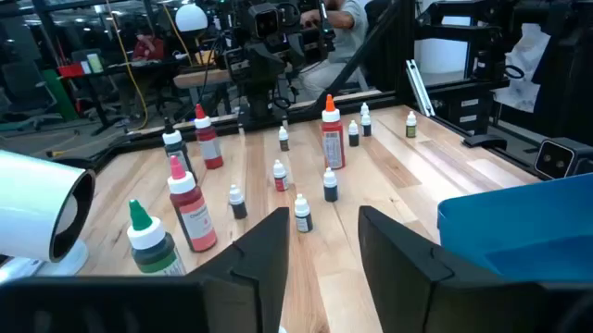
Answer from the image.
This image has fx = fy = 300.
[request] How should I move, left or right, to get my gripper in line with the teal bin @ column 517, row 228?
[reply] right
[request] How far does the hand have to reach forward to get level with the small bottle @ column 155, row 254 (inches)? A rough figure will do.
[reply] 4 inches
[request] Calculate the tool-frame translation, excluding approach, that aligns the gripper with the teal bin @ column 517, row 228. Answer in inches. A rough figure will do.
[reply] right: 8 inches and down: 4 inches
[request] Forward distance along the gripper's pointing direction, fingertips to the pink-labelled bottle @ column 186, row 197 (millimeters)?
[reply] 198 millimeters
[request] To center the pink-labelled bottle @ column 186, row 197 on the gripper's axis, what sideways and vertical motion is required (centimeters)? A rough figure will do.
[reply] left: 13 centimeters and down: 8 centimeters
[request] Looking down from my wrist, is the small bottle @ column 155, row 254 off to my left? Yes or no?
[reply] yes
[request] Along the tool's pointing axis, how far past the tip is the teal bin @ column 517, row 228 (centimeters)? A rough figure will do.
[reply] 16 centimeters
